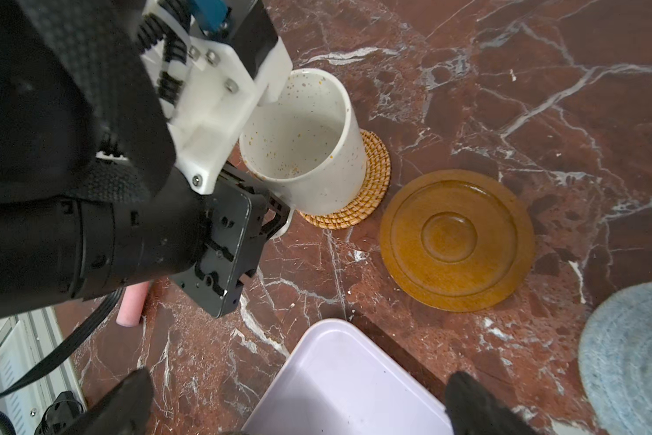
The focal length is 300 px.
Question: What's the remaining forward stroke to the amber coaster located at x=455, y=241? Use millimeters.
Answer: 141mm.

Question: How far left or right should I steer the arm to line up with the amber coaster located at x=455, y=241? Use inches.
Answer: Right by 5.2in.

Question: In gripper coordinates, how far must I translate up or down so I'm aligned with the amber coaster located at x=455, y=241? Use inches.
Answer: Down by 1.5in.

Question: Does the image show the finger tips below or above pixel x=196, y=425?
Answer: Above.

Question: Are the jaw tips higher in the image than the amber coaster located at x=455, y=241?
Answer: No.

